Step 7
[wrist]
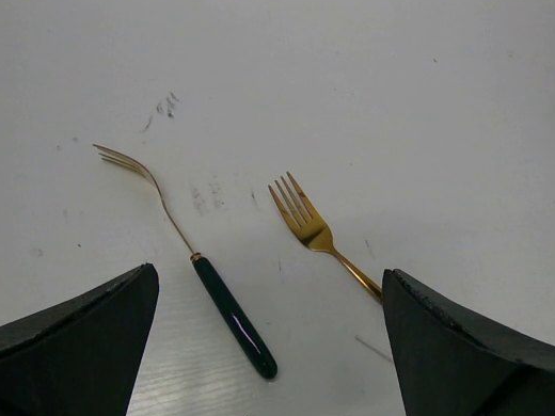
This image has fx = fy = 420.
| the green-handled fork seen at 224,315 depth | 24.9cm |
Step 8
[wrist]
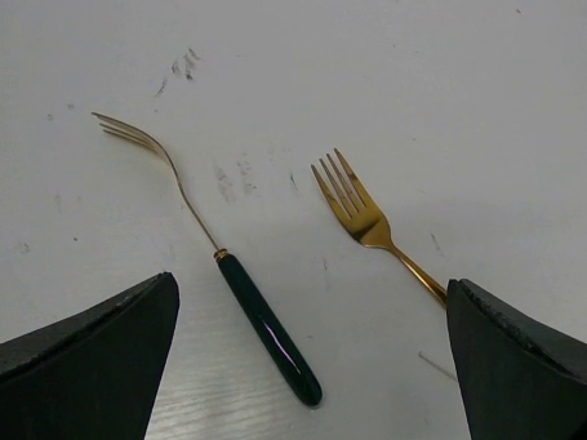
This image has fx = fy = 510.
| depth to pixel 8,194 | 27.4cm |
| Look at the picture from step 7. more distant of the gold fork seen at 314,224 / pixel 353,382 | the gold fork seen at 314,224 |
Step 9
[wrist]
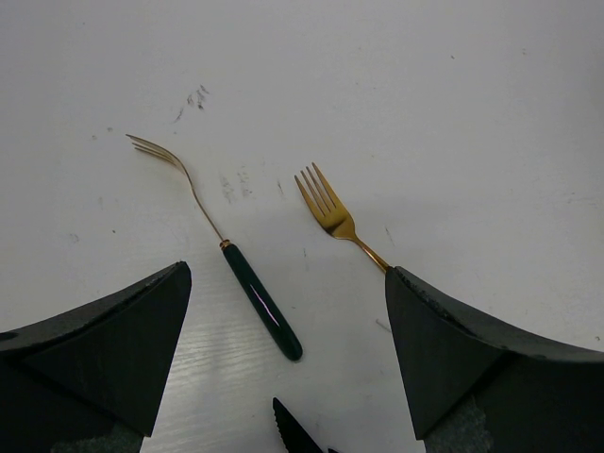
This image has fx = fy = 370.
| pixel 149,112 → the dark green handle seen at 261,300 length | 17.4cm |
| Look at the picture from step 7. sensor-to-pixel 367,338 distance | 25.6cm |
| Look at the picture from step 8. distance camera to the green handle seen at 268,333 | 24.2cm |
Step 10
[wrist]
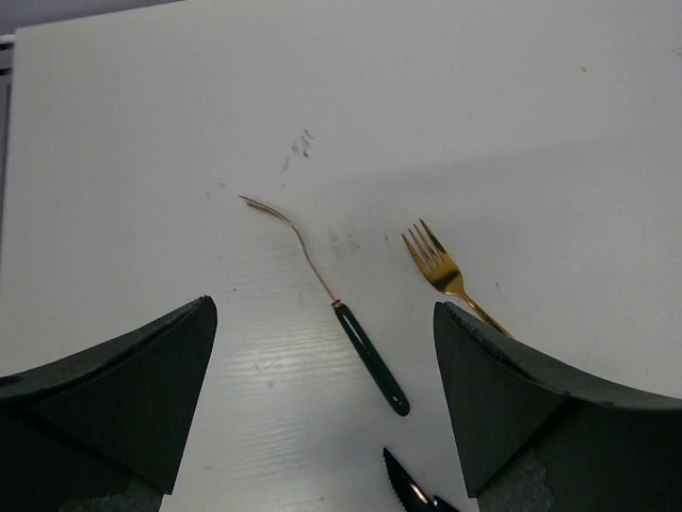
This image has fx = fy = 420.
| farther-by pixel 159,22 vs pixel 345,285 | 7.1cm |
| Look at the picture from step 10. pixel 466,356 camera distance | 11.3cm |
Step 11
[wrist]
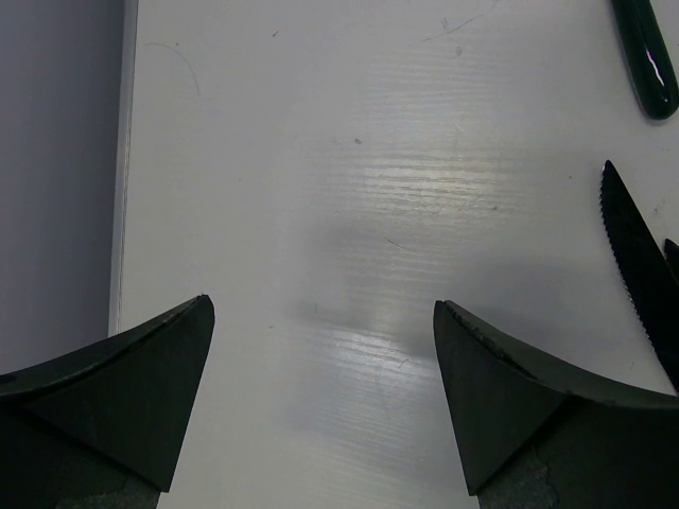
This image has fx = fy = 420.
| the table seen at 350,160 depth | 21.9cm |
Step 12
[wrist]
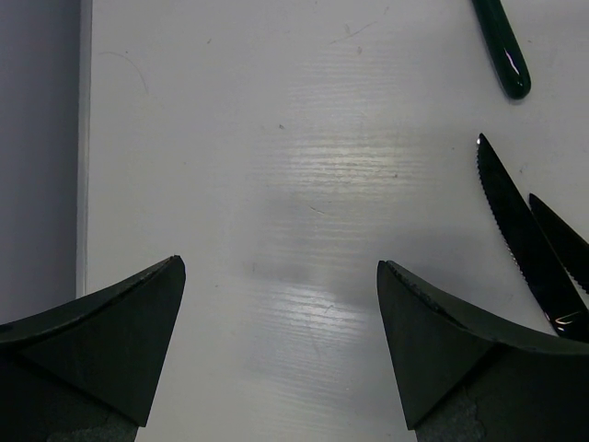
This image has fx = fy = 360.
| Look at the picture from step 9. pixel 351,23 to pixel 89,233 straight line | 29.9cm |
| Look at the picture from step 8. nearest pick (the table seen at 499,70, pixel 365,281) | pixel 365,281 |
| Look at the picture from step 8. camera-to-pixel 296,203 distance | 28.2cm |
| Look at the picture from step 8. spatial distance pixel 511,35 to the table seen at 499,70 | 3.7cm |
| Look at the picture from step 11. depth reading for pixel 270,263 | 23.6cm |
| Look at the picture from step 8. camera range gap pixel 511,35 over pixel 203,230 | 7.8cm |
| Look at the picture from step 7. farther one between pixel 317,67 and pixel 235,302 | pixel 317,67 |
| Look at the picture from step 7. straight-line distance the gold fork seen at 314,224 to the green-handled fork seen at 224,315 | 8.6cm |
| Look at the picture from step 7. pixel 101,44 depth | 35.2cm |
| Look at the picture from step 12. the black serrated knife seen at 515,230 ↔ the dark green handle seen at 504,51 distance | 9.5cm |
